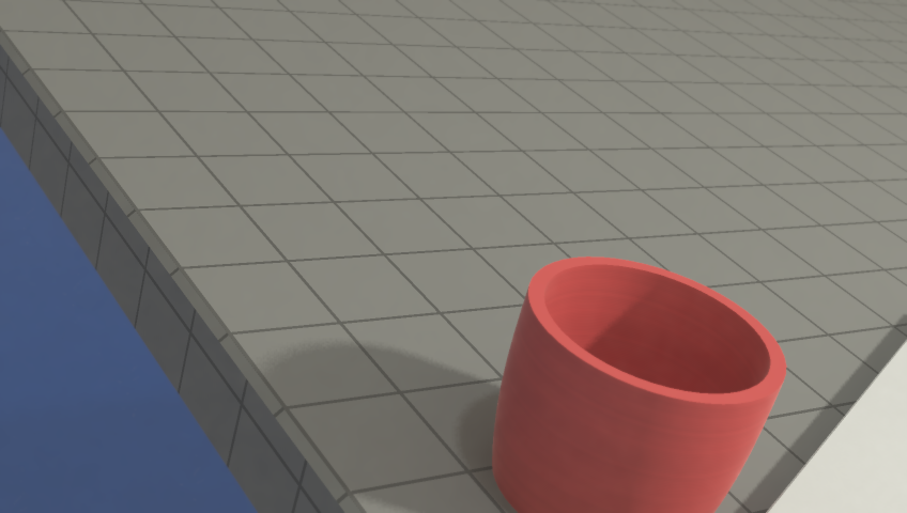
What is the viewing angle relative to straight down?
64°
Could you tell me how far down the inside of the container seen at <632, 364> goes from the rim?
39 millimeters
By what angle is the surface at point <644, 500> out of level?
84°
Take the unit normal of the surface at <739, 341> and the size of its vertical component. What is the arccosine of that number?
90°
